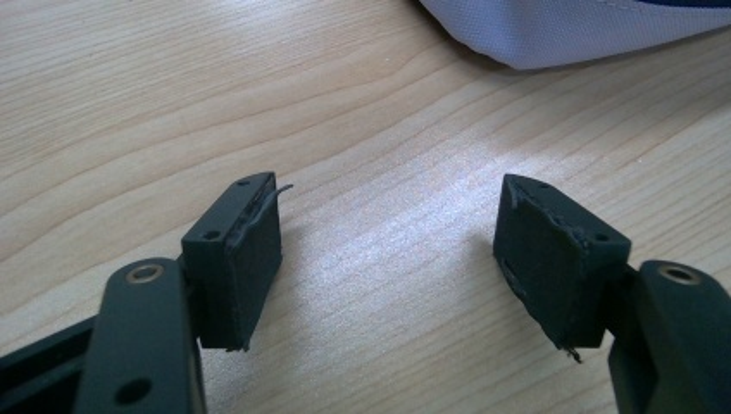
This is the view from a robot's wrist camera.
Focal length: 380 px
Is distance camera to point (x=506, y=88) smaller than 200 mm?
Yes

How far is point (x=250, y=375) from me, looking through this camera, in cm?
9.1 cm

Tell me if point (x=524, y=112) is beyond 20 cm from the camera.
No

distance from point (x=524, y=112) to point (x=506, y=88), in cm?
1.2 cm

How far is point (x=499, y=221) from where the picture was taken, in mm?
95 mm

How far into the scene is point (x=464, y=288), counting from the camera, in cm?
10.2 cm

